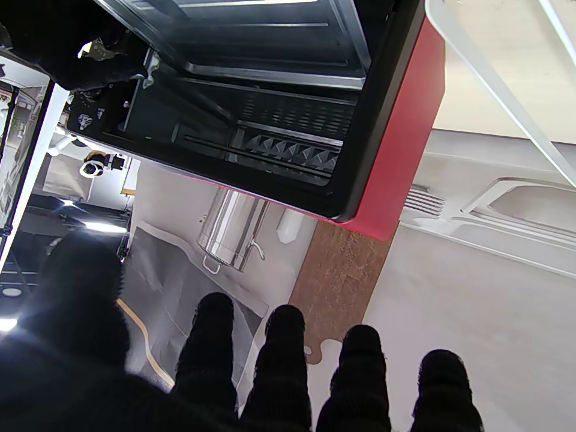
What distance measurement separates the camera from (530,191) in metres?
0.432

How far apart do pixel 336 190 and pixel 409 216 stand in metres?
0.358

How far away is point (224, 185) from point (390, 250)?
1.208 ft

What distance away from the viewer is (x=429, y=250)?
0.494 meters

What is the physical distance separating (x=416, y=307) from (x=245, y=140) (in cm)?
35.0

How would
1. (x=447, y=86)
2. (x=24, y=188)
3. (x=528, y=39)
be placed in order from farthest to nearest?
(x=24, y=188), (x=447, y=86), (x=528, y=39)

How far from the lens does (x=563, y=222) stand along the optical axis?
0.415m

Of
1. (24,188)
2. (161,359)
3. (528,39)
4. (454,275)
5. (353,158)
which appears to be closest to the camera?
(353,158)

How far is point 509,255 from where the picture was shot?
43.6 cm

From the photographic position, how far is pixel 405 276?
0.507 m

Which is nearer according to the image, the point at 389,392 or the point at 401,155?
the point at 401,155

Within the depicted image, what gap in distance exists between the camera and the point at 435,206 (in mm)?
492

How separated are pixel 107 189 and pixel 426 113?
14.583 feet

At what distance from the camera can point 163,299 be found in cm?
90.9

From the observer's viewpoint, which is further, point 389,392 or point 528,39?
point 389,392

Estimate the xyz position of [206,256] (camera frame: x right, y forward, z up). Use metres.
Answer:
(-0.202, 0.804, -0.100)

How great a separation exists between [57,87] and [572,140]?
4.222ft

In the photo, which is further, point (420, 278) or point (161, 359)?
point (161, 359)

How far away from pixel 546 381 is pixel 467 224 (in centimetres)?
21.5

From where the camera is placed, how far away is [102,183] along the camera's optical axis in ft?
13.097

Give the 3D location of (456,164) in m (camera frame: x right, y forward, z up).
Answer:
(0.251, 0.487, 0.077)

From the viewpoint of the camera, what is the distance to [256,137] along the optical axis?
43.3 centimetres

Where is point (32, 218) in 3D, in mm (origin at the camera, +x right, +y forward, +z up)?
(-3023, 3841, -25)
